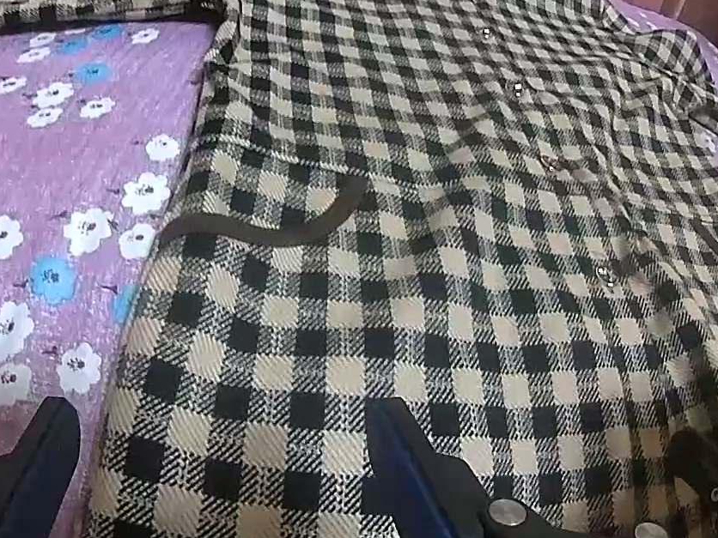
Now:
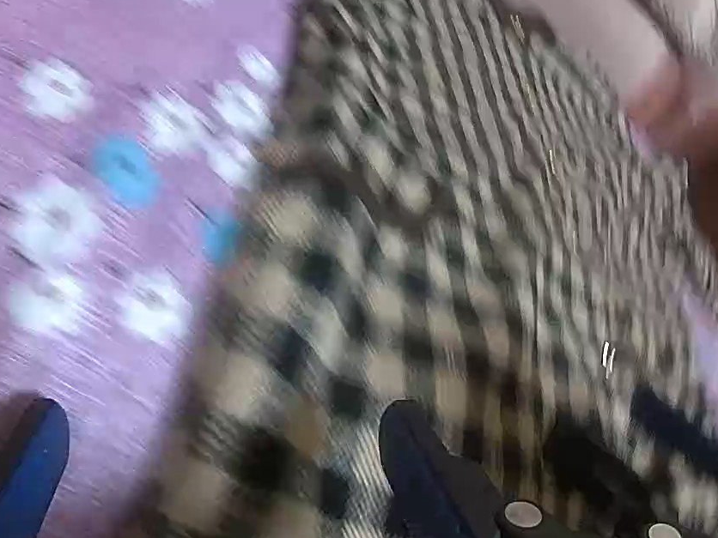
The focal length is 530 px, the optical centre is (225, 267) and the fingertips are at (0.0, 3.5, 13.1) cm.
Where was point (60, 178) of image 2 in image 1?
[9, 301]
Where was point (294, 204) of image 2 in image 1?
[166, 264]
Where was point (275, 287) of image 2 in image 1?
[148, 335]
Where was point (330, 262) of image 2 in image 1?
[197, 299]
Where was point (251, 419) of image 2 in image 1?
[136, 434]
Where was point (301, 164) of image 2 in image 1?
[173, 228]
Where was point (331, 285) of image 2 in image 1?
[202, 316]
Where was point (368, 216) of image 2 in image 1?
[244, 247]
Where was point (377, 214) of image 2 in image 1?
[265, 238]
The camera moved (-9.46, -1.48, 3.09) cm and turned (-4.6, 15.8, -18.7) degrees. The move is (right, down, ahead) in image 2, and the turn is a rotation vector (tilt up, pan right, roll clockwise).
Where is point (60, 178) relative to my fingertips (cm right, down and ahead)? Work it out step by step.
In image 1: (9, 301)
Lens distortion: small
Corrected for the turn = (9, 301) rotated by (4.6, -15.8, 18.7) degrees = (-179, 151)
Parallax in x = -179 − 60 = -239 px
Pixels from centre = -179 − 225 = -404 px
Depth = (focal length × move right − pixels from centre × move ahead) ÷ parallax = (530 × (-9.46) − (-404) × 3.09) ÷ (-239) = (-5013.8 − (-1248.36)) ÷ (-239) = -3765.44 ÷ (-239) = 15.8 cm
Right of the camera ≈ -5.1 cm
Down from the camera ≈ -2.8 cm
Offset = (right, down, depth) − fingertips = (-5.1, -2.8, 15.8) − (0.0, 3.5, 13.1) = (-5.1, -6.3, 2.7) cm
Between the fingers? no
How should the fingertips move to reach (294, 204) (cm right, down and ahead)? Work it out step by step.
In image 1: (166, 264)
Lens distortion: small
Corrected for the turn = (166, 264) rotated by (4.6, -15.8, 18.7) degrees = (23, 175)
Parallax in x = 23 − 294 = -271 px
Pixels from centre = 23 − 225 = -202 px
Depth = (focal length × move right − pixels from centre × move ahead) ÷ parallax = (530 × (-9.46) − (-202) × 3.09) ÷ (-271) = (-5013.8 − (-624.18)) ÷ (-271) = -4389.62 ÷ (-271) = 16.2 cm
Right of the camera = (x − centre x) × depth ÷ focal length = (294 − 225) × 16.2 ÷ 530 = 2.1 cm
Down from the camera = (y − centre y) × depth ÷ focal length = (204 − 267) × 16.2 ÷ 530 = -1.9 cm
Offset = (right, down, depth) − fingertips = (2.1, -1.9, 16.2) − (0.0, 3.5, 13.1) = (2.1, -5.4, 3.1) cm
Between the fingers? no
